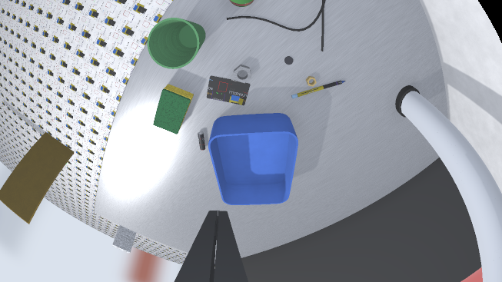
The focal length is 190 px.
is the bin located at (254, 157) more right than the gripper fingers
Yes.
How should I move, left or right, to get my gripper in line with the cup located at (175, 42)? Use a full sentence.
Relative to my fingers, the cup located at (175, 42) is on my left.
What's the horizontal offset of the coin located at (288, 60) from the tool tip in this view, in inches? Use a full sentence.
The lateral move that lines the hand up with the coin located at (288, 60) is 4.8 inches to the right.
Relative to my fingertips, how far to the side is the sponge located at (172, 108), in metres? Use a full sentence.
The left-right offset of the sponge located at (172, 108) with respect to the end effector is 0.118 metres to the left.
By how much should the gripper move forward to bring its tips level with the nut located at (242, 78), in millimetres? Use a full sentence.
The gripper's remaining advance to be level with the nut located at (242, 78) is 288 millimetres.
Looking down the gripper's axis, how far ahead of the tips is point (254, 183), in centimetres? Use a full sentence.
Along the tool axis, point (254, 183) sits beyond the tool tip by 32.6 centimetres.
